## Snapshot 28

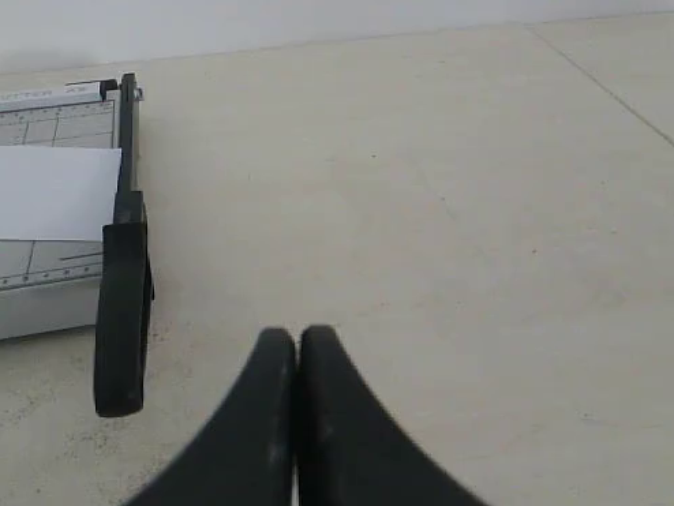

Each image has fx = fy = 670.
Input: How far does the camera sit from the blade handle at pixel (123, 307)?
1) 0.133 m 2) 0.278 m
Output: 2
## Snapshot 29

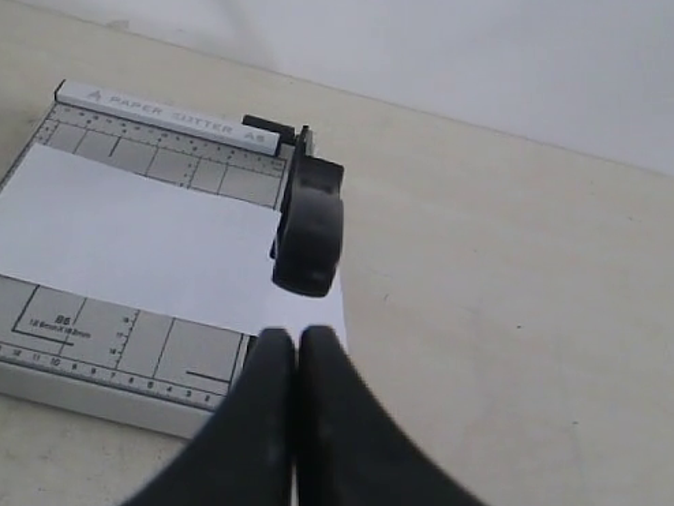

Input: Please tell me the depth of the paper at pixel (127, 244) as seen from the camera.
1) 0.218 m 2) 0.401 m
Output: 2
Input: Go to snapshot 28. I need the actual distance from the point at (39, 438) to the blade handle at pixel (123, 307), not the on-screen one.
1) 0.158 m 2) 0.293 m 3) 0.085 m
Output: 3
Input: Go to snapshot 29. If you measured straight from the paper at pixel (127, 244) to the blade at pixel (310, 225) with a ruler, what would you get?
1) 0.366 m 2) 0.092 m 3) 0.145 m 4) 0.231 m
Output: 4
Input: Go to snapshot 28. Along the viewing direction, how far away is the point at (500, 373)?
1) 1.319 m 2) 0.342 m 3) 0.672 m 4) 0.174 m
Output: 2
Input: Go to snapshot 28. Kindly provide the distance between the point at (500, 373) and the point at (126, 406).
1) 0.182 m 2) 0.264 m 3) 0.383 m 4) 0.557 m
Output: 1
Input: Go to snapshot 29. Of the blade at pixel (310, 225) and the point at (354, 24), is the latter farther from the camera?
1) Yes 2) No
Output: 1
